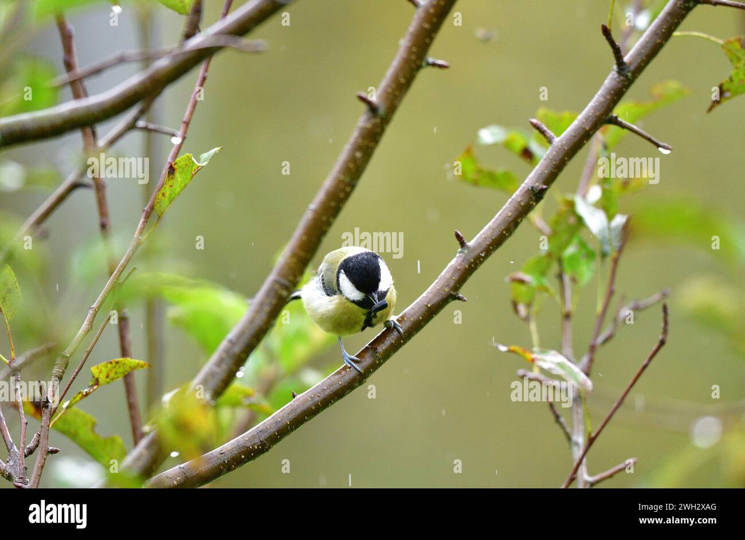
Query: Okay, the yellowing leaf at <85, 434> versus the green leaf at <191, 305>: which one's closer to the camera? Reply in plain English.
Result: From the camera's viewpoint, the closer of the yellowing leaf at <85, 434> and the green leaf at <191, 305> is the yellowing leaf.
Query: How wide is the thin twig at <101, 222> from the gripper's point of view? Reply in plain English.
Result: To grasp the thin twig at <101, 222>, the gripper must open about 0.007 m.
Query: gripper aperture needed for the green leaf at <191, 305>? Reply in plain English.
Result: A gripper closing on the green leaf at <191, 305> needs an opening of about 0.033 m.
Query: What's the overall length of the yellowing leaf at <85, 434>? Reply in plain English.
Result: A ruler laid along the yellowing leaf at <85, 434> would read about 0.059 m.
Query: Nearer to camera: the perched bird at <349, 296>, or the thin twig at <101, 222>? Reply in plain English.
Result: Of the perched bird at <349, 296> and the thin twig at <101, 222>, the shallower in depth is the thin twig.
